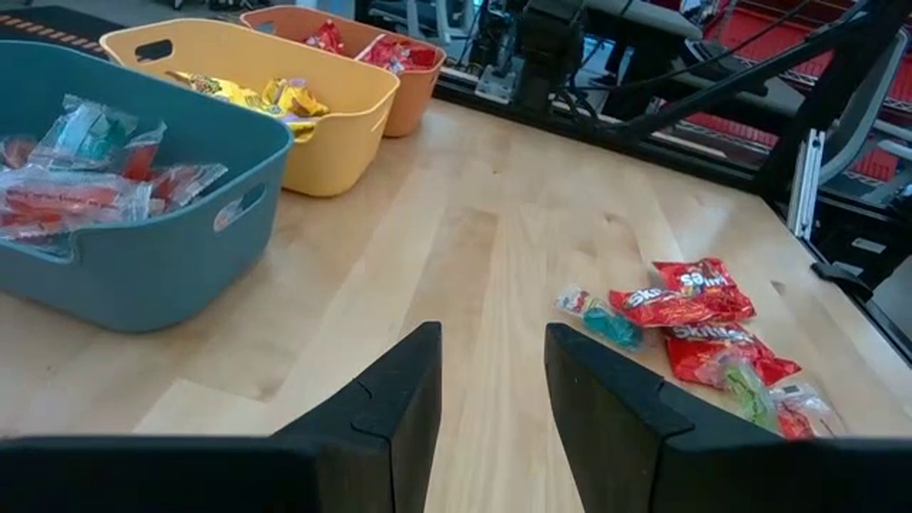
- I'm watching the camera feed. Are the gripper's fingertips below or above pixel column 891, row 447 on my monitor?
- Above.
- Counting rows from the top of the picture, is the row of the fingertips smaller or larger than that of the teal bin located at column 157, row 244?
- Larger.
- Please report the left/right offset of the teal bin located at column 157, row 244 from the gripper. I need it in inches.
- 5.6 inches to the left.
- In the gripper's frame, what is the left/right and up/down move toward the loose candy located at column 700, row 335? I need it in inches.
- 6.4 inches to the right, then 4.2 inches down.
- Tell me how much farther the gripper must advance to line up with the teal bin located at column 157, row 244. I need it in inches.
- 3.6 inches.
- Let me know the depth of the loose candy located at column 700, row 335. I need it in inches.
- 13.0 inches.
